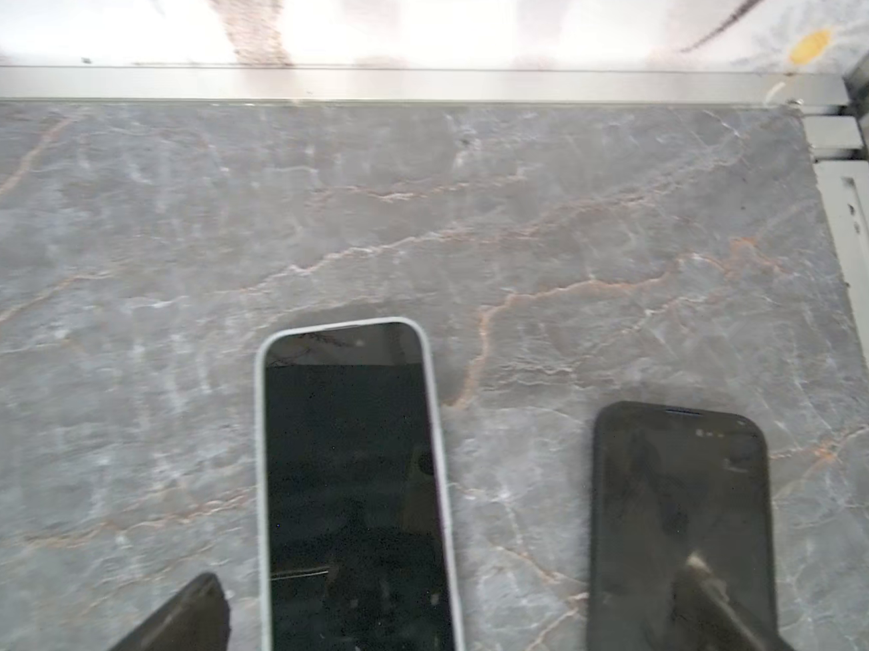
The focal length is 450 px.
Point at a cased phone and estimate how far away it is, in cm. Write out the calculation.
Pixel: (359, 513)
Edges: (261, 545), (448, 526)
Size in the image = sqrt((448 - 261)**2 + (545 - 526)**2) = 188 px
Actual size ~ 7.4 cm
Distance from the camera = focal length * actual size / size in the image = 450 * 7.4 / 188 = 17.7 cm
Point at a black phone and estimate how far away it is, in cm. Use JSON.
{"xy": [682, 486], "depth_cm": 19.1}
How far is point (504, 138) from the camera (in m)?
0.244
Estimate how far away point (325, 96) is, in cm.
25.3
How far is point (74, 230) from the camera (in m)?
0.218
